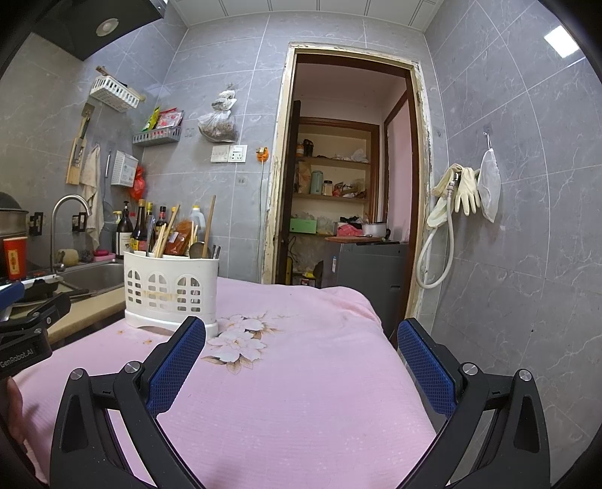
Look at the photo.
Looking at this photo, what's the depth of pixel column 178, row 71 (inches)? Round it. The camera is 36 inches from pixel column 178, row 71.
Looking at this photo, what's the depth of pixel column 239, row 233 (inches)? Round it. The camera is 39 inches from pixel column 239, row 233.
Looking at this photo, what's the depth of pixel column 409, row 124 (inches)? Round it. The camera is 56 inches from pixel column 409, row 124.
Looking at this photo, what's the depth of pixel column 230, row 234 (inches)? Round it. The camera is 39 inches from pixel column 230, row 234.
Looking at this photo, what's the depth of pixel column 362, row 376 (inches)? Round it. The camera is 10 inches from pixel column 362, row 376.
Looking at this photo, what's the depth of pixel column 181, row 378 (inches)? Round it. The camera is 3 inches from pixel column 181, row 378.
